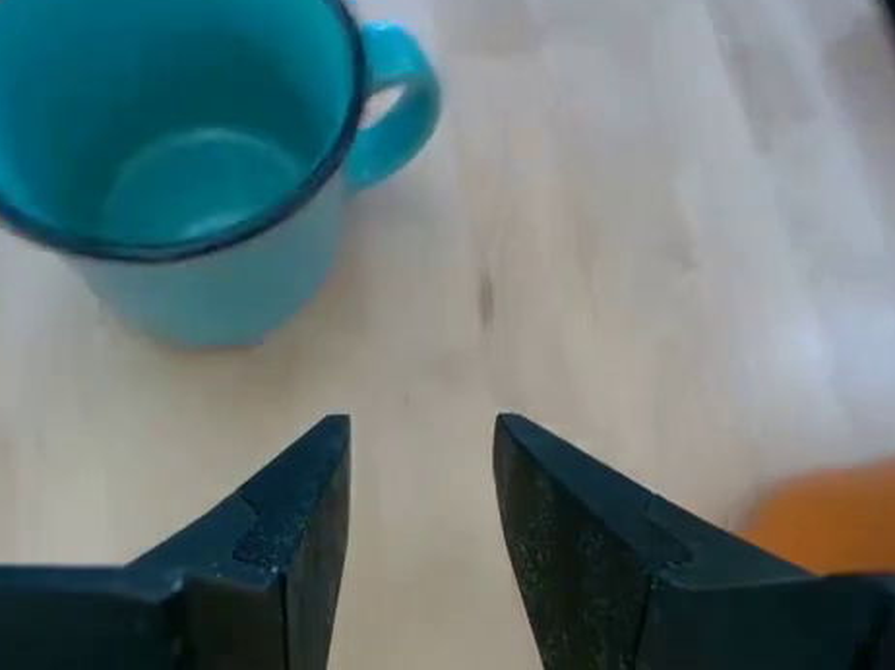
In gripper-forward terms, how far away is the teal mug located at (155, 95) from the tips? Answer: 0.149 m
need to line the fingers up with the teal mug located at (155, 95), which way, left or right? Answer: left
